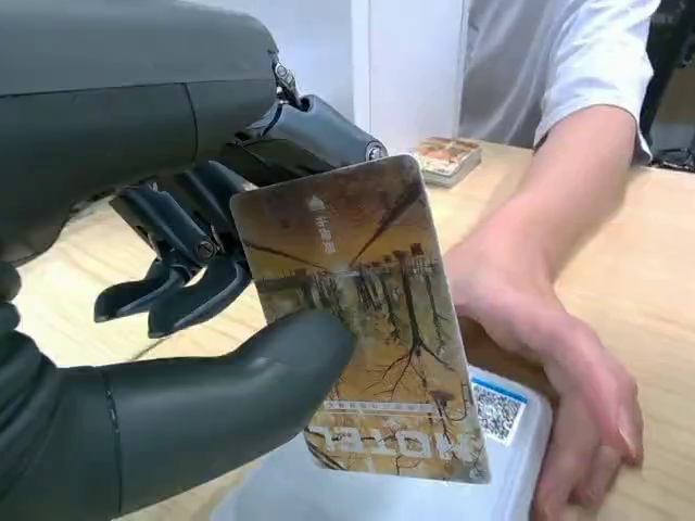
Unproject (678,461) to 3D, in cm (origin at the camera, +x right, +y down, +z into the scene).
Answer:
(13.7, 8.3, 19.0)

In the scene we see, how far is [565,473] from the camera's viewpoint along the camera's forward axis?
17.4cm

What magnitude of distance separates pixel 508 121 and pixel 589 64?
7.09 inches

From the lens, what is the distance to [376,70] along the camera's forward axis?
0.377 m

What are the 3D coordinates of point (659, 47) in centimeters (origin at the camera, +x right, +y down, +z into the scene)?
(46.2, -31.6, 68.3)

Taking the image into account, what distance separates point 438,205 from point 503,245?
0.460ft

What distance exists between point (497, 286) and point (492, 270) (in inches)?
0.44

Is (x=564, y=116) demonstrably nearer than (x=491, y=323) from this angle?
No

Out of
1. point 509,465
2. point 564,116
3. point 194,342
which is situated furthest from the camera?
point 564,116

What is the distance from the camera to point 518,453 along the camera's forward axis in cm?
17.2

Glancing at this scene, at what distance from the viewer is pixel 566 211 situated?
299 mm

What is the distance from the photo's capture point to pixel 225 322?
27.1 centimetres

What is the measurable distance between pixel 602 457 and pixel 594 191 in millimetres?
209

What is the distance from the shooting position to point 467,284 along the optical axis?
0.228 meters

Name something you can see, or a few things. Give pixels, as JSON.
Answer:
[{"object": "card", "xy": [367, 315]}, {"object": "white-grey sensor", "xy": [389, 494]}]

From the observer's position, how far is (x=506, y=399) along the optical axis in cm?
19.0

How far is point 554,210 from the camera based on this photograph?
0.956 feet

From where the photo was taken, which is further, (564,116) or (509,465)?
(564,116)
